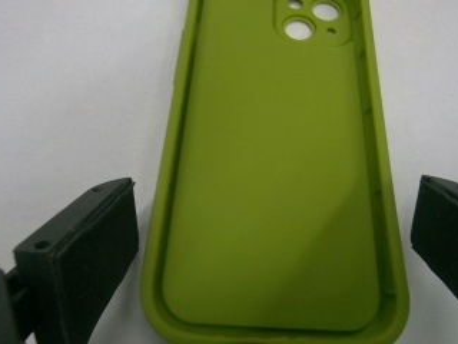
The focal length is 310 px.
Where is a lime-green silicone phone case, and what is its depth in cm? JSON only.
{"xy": [274, 267], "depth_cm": 9.9}
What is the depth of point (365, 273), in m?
0.099
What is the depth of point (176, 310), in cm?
9.3
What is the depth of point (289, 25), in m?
0.140
